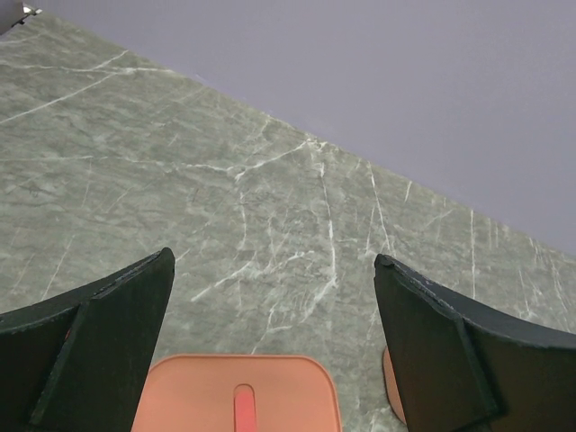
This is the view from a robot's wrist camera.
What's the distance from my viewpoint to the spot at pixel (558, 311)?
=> Looks like 619 mm.
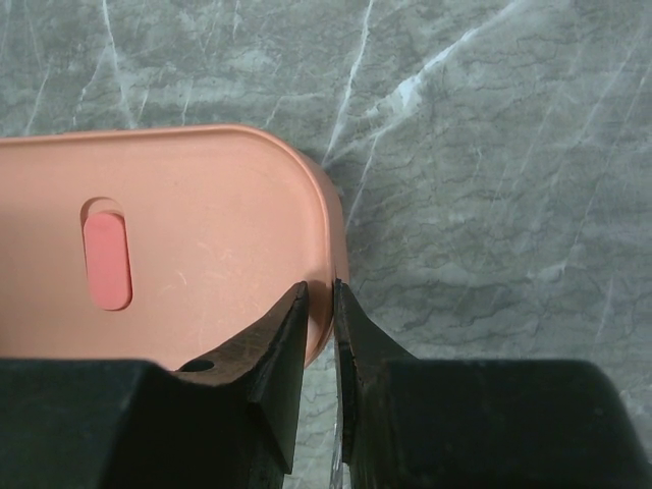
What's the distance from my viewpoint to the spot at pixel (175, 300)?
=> Looks like 155 mm.
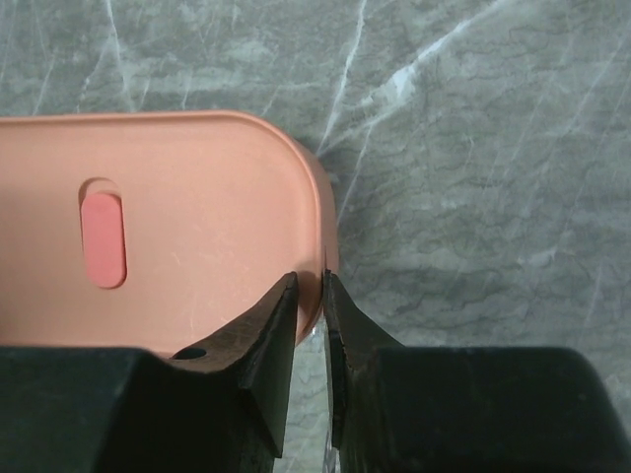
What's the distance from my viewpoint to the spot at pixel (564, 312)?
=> Looks like 178 mm.
